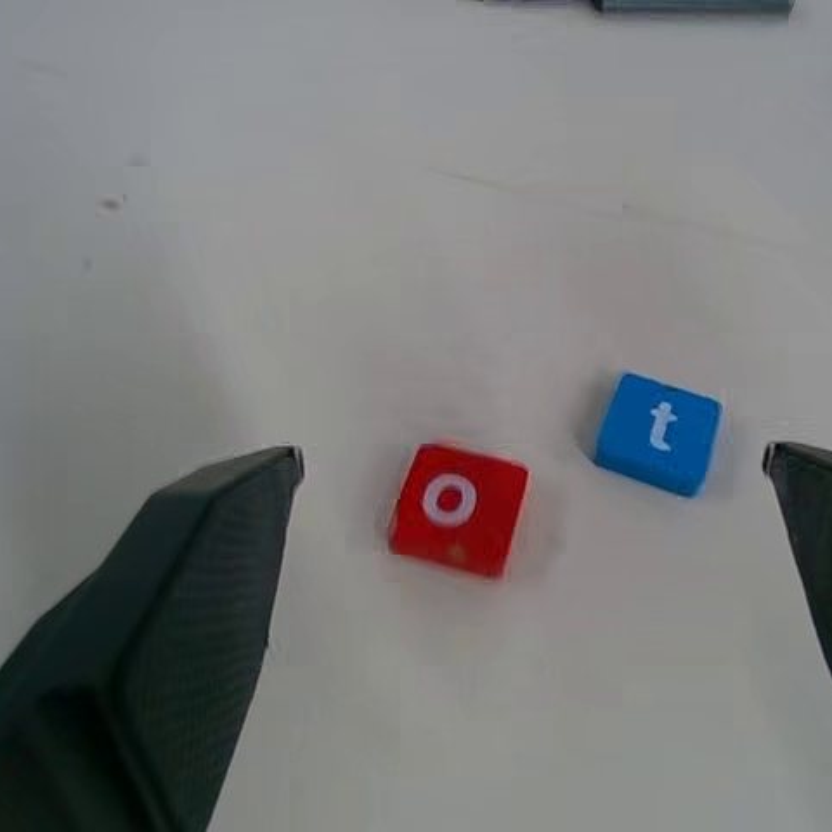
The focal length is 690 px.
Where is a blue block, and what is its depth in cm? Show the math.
Pixel: (656, 437)
Edge pixels: (605, 416), (710, 452)
Size in pixels = sqrt((710 - 605)^2 + (452 - 416)^2) = 111 px
Actual size ≈ 3.1 cm
Distance = focal length * actual size / size in pixels = 690 * 3.1 / 111 = 19.3 cm
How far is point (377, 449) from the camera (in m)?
0.204
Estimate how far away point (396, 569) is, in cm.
18.2
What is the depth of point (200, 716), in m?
0.068
